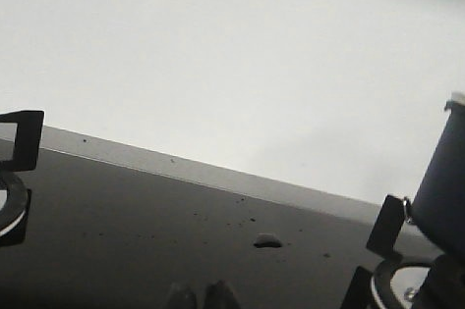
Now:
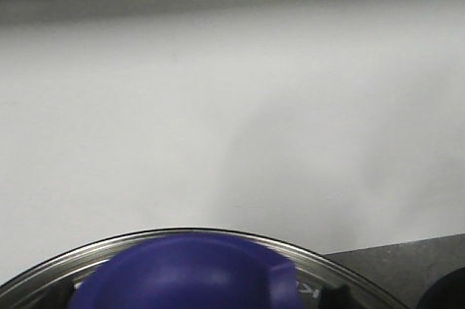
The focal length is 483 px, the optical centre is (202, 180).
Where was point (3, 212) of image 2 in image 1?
[130, 49]
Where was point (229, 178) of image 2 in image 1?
[303, 88]
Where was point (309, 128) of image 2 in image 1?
[377, 66]
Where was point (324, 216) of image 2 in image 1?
[365, 156]
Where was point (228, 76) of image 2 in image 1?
out of view
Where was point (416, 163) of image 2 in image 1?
hidden
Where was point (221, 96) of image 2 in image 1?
[321, 14]
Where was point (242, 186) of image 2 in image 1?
[310, 100]
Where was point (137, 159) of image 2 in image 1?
[242, 43]
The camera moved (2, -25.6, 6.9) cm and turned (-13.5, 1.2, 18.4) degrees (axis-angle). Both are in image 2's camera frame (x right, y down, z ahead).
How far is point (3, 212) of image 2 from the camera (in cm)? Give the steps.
Match in image 1: (130, 49)
Lens distortion: small
Corrected for the turn = (130, 49) rotated by (13.5, -1.2, -18.4) degrees = (52, -47)
Parallax in y = -47 - 212 = -259 px
Pixels from centre = -47 - 180 = -227 px
Depth = (focal length * move down - pixels from centre * move ahead) / parallax = (483 * (-25.6) - (-227) * 6.9) / (-259) = (-12364.8 - (-1566.3)) / (-259) = -10798.5 / (-259) = 41.7 cm
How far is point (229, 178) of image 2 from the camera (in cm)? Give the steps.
Match in image 1: (303, 88)
Lens distortion: small
Corrected for the turn = (303, 88) rotated by (13.5, -1.2, -18.4) degrees = (245, -64)
Parallax in y = -64 - 178 = -242 px
Pixels from centre = -64 - 180 = -244 px
Depth = (focal length * move down - pixels from centre * move ahead) / parallax = (483 * (-25.6) - (-244) * 6.9) / (-242) = (-12364.8 - (-1683.6)) / (-242) = -10681.2 / (-242) = 44.1 cm
